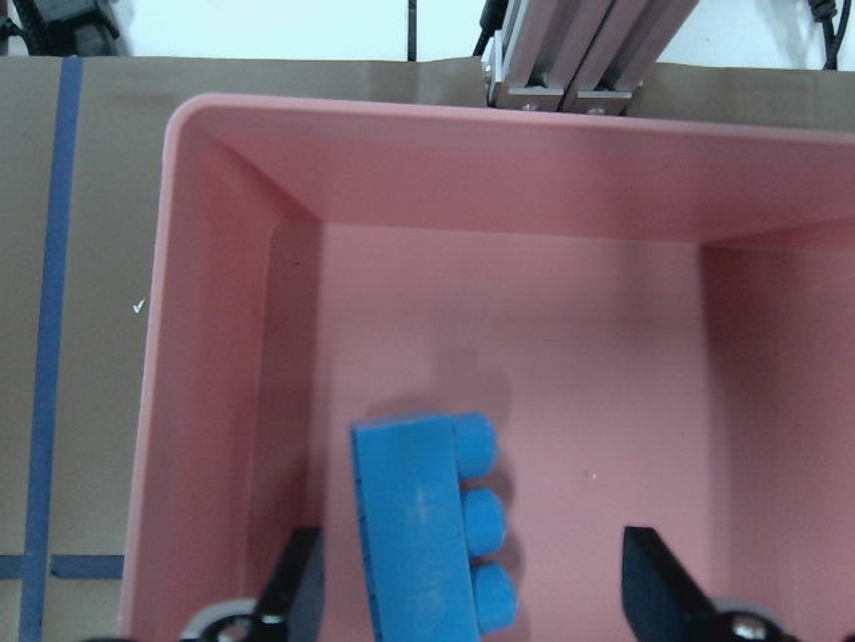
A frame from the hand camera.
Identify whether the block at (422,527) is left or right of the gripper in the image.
Left, that's it.
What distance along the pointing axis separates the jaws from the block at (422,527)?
About 3 inches, forward only.
